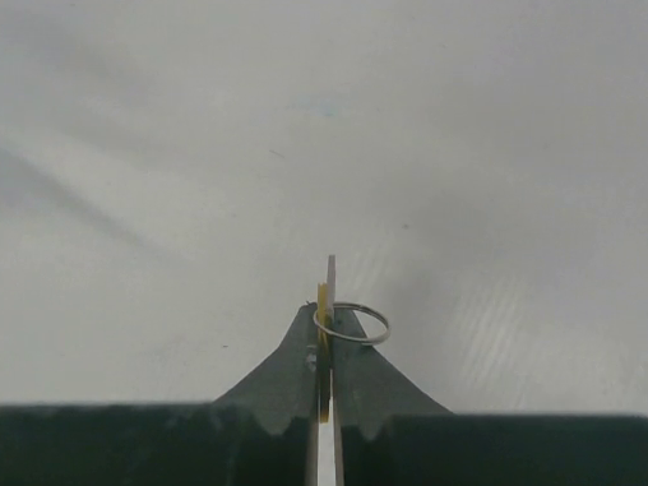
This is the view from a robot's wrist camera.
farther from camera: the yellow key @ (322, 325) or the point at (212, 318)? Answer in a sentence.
Given the yellow key @ (322, 325) and the point at (212, 318), the farther one from the lens is the point at (212, 318).

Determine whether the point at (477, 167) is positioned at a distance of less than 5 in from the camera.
No

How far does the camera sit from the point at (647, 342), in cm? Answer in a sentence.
The camera is separated from the point at (647, 342) by 24.0 cm.

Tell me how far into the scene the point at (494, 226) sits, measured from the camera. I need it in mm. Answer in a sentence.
The estimated depth of the point at (494, 226) from the camera is 259 mm.

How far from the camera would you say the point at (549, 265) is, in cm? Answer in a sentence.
From where the picture was taken, the point at (549, 265) is about 25.2 cm away.

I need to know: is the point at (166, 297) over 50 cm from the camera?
No

